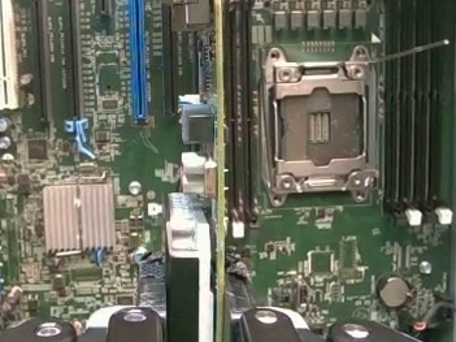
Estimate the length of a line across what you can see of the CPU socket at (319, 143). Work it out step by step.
Real size ≈ 8.3 cm
Endpoints: (319, 63), (319, 191)
Apparent size = 191 − 63 = 128 px
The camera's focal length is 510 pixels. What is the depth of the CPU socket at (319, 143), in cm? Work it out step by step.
Depth = focal length × real size ÷ apparent size = 510 × 8.3 ÷ 128 = 33.1 cm
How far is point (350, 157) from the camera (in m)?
0.334
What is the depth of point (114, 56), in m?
0.325
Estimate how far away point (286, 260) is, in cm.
34.2
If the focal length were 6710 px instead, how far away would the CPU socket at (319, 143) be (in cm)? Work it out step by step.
Depth = focal length × real size ÷ apparent size = 6710 × 8.3 ÷ 128 = 435.1 cm
